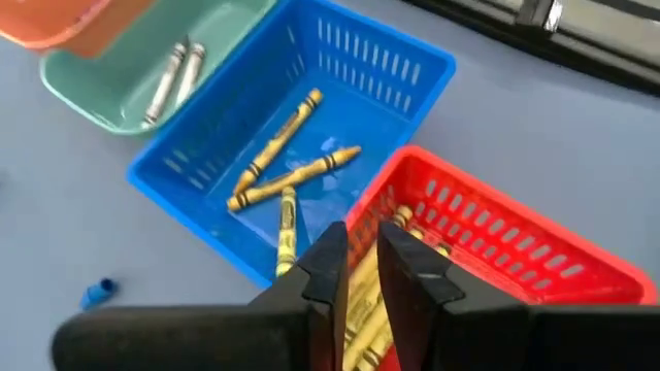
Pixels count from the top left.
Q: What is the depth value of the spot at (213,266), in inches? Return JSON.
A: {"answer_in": 8.1}
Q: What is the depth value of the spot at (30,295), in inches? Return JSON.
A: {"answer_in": 8.3}
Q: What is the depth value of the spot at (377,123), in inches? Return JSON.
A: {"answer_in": 9.1}
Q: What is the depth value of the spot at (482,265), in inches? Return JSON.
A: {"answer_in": 7.2}
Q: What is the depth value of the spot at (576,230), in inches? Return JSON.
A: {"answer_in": 7.6}
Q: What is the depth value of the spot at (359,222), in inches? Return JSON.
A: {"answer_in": 6.0}
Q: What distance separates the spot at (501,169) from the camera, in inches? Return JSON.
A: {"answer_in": 8.3}
